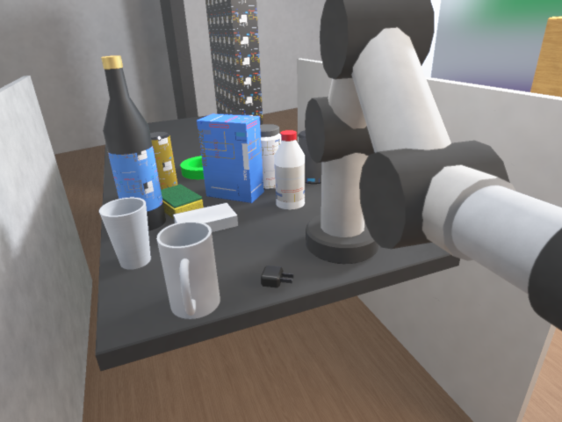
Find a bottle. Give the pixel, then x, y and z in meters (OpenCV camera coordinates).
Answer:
[131, 146], at (-0.252, -0.108, 0.639)

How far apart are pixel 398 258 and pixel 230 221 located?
297 millimetres

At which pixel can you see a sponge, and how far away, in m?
(180,200), 0.747 m

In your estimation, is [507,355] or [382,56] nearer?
[382,56]

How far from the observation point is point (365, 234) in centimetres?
60.6

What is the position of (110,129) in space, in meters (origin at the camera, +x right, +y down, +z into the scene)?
(-0.283, -0.134, 0.627)

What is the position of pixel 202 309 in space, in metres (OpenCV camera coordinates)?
(-0.101, 0.126, 0.492)

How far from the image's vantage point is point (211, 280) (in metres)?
0.489

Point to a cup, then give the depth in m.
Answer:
(127, 230), 0.563 m

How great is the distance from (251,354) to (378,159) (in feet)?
3.634

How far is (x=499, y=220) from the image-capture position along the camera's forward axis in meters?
0.261

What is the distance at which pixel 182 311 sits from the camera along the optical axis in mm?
491

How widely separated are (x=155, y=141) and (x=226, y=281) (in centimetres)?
38.5

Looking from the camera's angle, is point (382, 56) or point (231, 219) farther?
point (231, 219)

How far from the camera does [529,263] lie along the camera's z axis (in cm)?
23.5

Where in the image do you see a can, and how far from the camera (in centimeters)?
(163, 159), 81.7 centimeters

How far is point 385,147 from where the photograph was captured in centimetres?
37.4

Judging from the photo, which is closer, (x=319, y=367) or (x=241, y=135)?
(x=241, y=135)

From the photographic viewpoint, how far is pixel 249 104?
1.983m

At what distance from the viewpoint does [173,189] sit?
0.797m

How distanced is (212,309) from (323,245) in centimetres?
19.2
